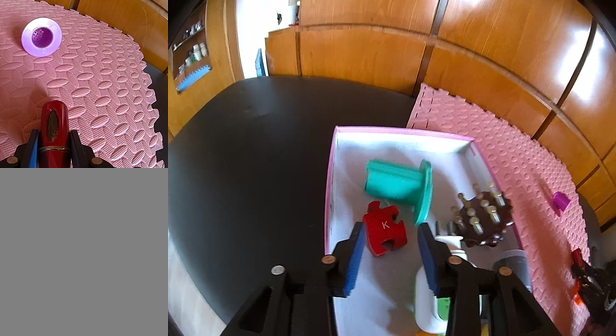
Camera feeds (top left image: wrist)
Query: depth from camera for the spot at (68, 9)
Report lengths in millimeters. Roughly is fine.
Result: 376
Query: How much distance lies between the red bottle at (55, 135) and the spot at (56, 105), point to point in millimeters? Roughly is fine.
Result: 28
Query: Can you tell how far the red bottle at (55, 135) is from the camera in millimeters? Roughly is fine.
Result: 100
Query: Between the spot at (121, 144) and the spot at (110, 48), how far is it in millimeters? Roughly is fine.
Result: 199
